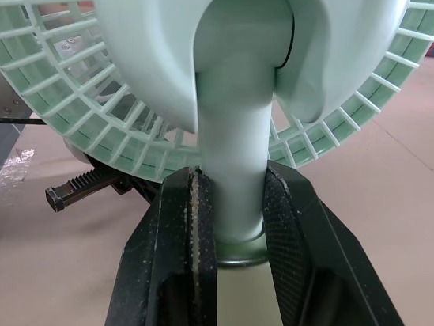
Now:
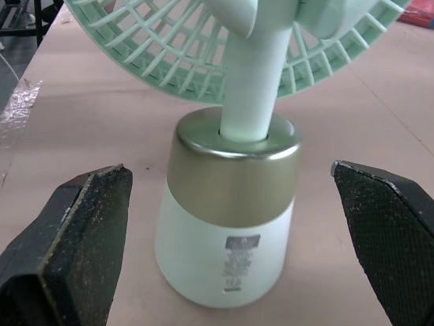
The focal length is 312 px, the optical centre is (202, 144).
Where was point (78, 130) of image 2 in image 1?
hidden
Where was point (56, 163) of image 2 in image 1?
[46, 242]
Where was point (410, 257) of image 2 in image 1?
on the gripper
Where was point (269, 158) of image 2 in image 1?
moved
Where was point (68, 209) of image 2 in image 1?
on the gripper
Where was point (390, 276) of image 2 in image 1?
on the gripper
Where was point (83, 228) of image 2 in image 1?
on the gripper
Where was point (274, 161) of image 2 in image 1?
moved
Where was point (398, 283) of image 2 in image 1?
on the gripper
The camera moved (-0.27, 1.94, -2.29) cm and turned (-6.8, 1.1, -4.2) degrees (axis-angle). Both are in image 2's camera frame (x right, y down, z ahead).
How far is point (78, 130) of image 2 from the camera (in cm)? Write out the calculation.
Match in image 1: hidden, so can't triangulate
Depth ~ 27.3 cm
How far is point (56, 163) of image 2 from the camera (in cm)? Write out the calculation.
Match in image 1: (46, 242)
Lens distortion: small
Without the rotation = (46, 242) rotated by (6.8, -1.1, 4.2) degrees = (38, 192)
Shift in y = 192 - 163 = 29 px
Pixels from centre = 192 - 144 = 48 px
Depth = (focal length * move down - pixels from centre * move ahead) / shift = (312 * 1.94 - 48 * (-2.29)) / 29 = (605.28 - (-109.92)) / 29 = 715.2 / 29 = 24.7 cm
